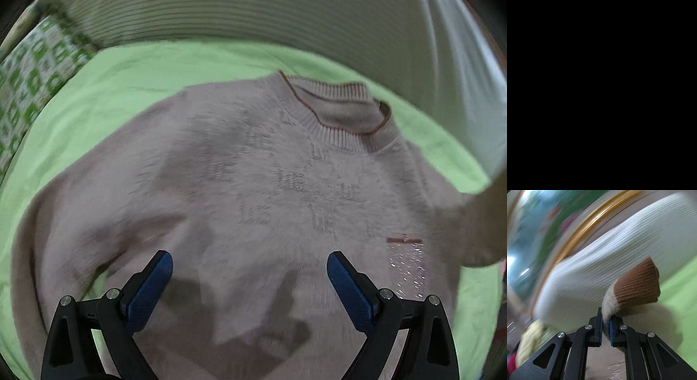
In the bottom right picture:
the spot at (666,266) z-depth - 276mm
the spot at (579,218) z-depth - 345mm
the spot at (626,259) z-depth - 295mm
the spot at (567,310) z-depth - 408mm
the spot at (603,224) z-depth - 326mm
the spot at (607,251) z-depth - 295mm
